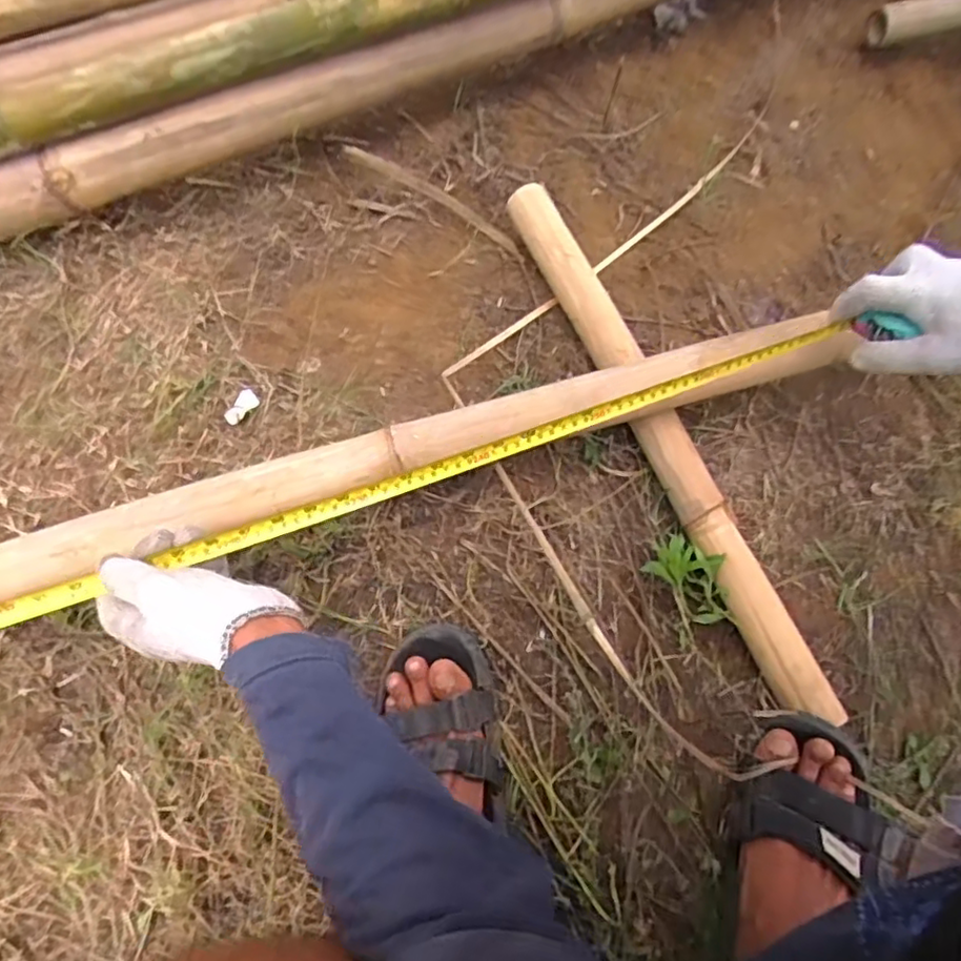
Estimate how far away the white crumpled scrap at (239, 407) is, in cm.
73.4
